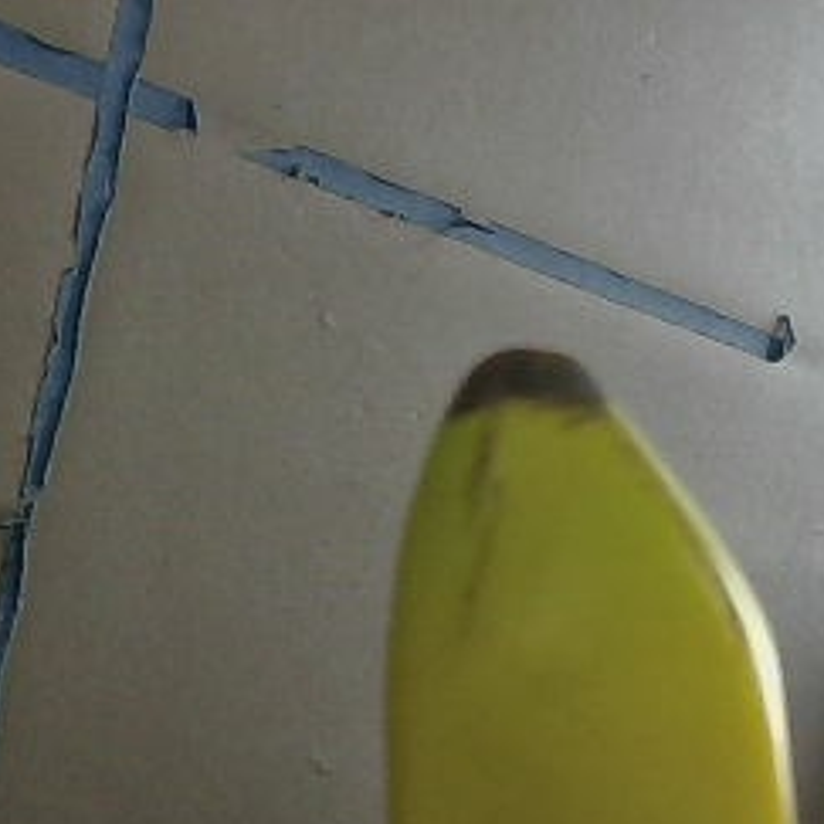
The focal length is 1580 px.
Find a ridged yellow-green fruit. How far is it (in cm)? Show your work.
Pixel: (588, 727)
Opposite edges: (390, 756), (783, 735)
Apparent span = sqrt((783 - 390)**2 + (756 - 735)**2) = 394 px
Actual span ~ 3.1 cm
Depth = focal length * actual span / apparent span = 1580 * 3.1 / 394 = 12.4 cm
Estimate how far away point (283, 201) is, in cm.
43.6
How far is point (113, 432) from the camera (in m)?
0.397
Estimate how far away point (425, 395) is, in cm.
47.4
